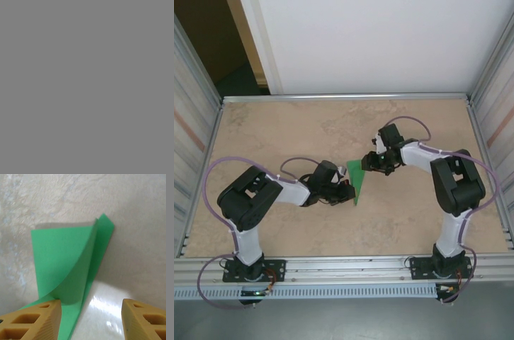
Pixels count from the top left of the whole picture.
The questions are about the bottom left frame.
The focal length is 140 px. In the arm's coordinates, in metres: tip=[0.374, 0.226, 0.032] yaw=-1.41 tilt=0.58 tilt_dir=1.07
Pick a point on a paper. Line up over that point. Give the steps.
Paper: pixel (61, 253)
Spot straight below the gripper: (103, 294)
Offset right in the image ~ -0.042 m
Offset up in the image ~ 0.032 m
Image right, in the arm's axes = (cos(yaw), sin(yaw)) = (cos(-1.41), sin(-1.41)) = (0.160, -0.987)
Image up, in the arm's axes = (-sin(yaw), cos(yaw)) = (0.987, 0.160)
Move = offset right * image right + offset up * image up = -0.042 * (0.160, -0.987) + 0.032 * (0.987, 0.160) = (0.025, 0.047) m
Target = tip + move = (0.374, 0.226) + (0.025, 0.047) = (0.399, 0.273) m
Length of the move = sqrt(0.025**2 + 0.047**2) = 0.053 m
Lined up before moving (within 0.02 m)? 0.053 >= 0.02, so no
